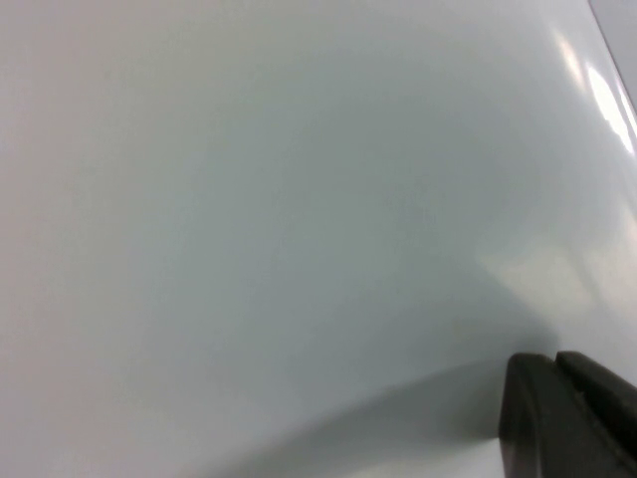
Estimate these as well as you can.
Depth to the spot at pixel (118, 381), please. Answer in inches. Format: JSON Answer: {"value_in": 4.0}
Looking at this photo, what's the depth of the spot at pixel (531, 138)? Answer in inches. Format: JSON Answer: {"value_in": 4.9}
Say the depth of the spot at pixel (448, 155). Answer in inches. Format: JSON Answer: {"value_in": 4.7}
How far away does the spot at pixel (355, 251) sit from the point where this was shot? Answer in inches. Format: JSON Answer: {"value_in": 4.7}
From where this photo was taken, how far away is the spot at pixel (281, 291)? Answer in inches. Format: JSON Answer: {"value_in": 4.5}
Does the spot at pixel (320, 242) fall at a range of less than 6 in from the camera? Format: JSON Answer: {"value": true}
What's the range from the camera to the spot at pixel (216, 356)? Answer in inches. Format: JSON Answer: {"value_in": 4.3}
